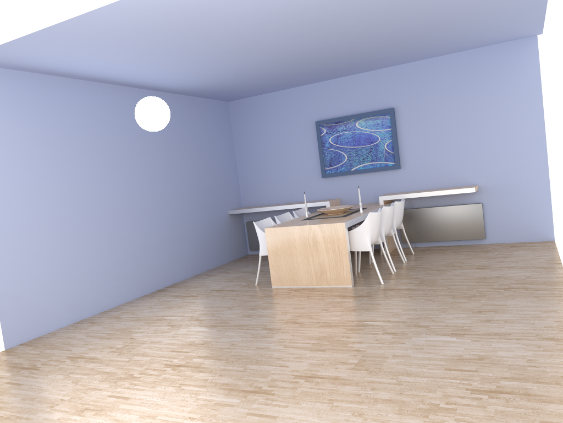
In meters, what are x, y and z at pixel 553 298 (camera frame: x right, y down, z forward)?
(2.29, 0.73, 4.10)

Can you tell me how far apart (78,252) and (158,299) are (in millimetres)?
1105

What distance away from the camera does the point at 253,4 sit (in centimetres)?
393

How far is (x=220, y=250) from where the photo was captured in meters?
7.90

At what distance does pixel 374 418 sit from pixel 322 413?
0.29 m

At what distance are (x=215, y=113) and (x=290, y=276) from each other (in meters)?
3.58

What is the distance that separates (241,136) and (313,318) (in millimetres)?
4742

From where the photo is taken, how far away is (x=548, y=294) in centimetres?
424

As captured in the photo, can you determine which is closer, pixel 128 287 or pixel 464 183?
pixel 128 287

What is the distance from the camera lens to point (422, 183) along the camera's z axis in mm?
7179

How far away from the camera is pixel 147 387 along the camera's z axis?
10.8 feet

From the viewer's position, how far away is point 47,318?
5037 mm

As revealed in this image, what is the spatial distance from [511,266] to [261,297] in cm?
278

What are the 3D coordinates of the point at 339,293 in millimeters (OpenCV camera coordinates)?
(612, 867, 5146)

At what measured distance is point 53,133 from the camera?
5269 mm

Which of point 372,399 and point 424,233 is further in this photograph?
point 424,233

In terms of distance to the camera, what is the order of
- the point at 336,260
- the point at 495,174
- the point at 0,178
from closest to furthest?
the point at 0,178 → the point at 336,260 → the point at 495,174

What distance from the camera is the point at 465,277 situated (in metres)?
5.16

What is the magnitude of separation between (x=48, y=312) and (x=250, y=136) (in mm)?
4465

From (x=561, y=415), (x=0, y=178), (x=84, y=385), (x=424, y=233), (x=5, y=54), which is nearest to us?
(x=561, y=415)

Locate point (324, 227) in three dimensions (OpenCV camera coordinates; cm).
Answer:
(48, 18, 542)

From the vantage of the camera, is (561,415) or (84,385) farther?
(84,385)

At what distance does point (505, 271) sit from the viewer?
17.1 ft
